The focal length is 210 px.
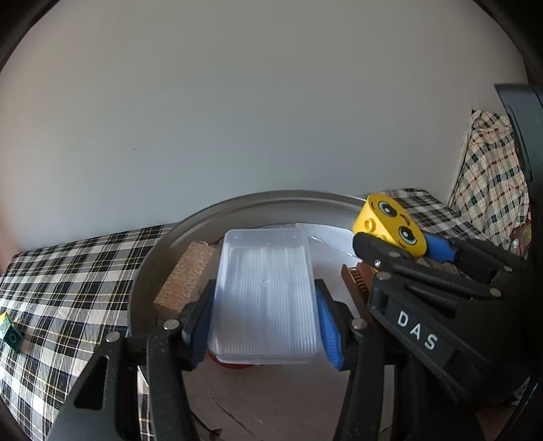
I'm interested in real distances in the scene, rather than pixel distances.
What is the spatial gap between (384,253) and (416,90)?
1.458 ft

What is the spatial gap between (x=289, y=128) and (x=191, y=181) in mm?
175

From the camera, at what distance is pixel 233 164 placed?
0.309 meters

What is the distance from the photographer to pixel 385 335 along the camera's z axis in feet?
0.225

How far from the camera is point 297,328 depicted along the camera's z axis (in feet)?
0.295

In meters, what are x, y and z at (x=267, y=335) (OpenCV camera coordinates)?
(0.001, 0.048, 0.087)

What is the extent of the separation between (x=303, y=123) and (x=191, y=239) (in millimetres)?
242

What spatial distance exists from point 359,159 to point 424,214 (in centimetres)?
17.7

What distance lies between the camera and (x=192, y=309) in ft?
0.277

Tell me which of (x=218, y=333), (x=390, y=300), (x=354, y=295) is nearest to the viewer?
(x=390, y=300)

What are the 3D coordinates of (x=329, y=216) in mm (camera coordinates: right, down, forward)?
(83, -20, 260)

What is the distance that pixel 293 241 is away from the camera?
0.410 ft

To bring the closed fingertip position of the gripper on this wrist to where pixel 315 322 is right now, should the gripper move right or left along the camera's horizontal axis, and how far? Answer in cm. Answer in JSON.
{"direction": "right", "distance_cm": 2.4}

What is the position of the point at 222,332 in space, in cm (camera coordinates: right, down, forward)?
(-2.0, 4.6, 8.6)

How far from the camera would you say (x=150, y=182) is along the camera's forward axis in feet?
0.953

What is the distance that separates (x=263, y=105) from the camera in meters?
0.268

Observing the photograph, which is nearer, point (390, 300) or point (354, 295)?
point (390, 300)

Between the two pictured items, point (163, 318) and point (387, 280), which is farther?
point (163, 318)

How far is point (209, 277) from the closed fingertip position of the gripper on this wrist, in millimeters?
63

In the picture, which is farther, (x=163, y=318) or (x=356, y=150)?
(x=356, y=150)

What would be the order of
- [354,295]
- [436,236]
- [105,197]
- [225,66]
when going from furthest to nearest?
[105,197] → [225,66] → [354,295] → [436,236]

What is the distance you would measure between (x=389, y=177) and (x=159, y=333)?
0.475 metres

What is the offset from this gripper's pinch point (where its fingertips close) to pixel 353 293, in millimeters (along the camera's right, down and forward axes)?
(83, 23, 45)

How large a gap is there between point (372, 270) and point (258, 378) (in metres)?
0.127

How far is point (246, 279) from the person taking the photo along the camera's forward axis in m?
0.107

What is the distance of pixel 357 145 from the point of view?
331 mm

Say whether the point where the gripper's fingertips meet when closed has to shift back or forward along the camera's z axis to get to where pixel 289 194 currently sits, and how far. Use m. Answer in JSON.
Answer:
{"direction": "forward", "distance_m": 0.122}
